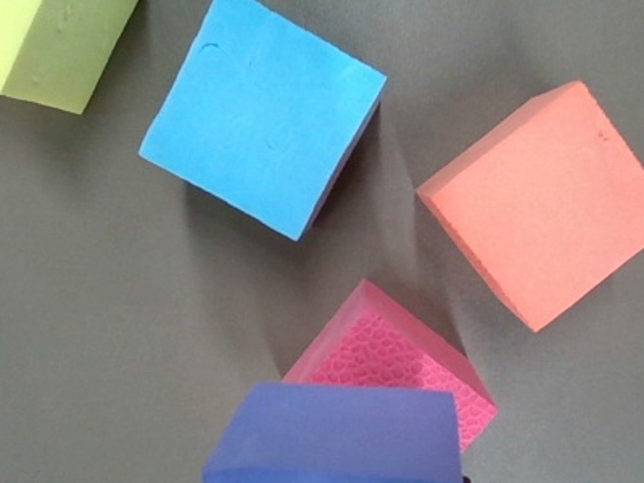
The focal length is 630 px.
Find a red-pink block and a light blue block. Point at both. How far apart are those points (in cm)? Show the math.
Red-pink block: pixel (374, 345), depth ≈ 21.3 cm
Light blue block: pixel (266, 111), depth ≈ 20.0 cm
Offset in the image plane ≈ 8.4 cm
Depth offset = 21.3 - 20.0 = 1.3 cm
Straight-line distance = sqrt(offset in the image plane^2 + depth offset^2) = sqrt(8.4^2 + 1.3^2) = 8.5 cm
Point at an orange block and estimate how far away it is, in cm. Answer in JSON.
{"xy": [549, 203], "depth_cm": 20.7}
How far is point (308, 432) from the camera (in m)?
0.15
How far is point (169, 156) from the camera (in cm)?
20.2
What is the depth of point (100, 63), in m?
0.25
